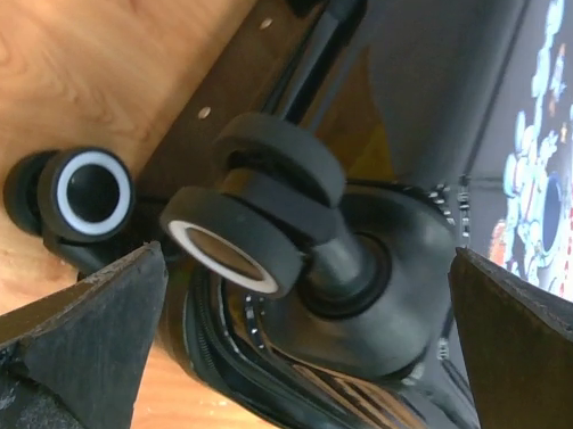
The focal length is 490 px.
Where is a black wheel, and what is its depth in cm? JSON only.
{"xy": [19, 191], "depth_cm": 27.2}
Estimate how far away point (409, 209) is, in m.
0.21
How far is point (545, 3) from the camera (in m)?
0.32
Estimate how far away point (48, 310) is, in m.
0.09
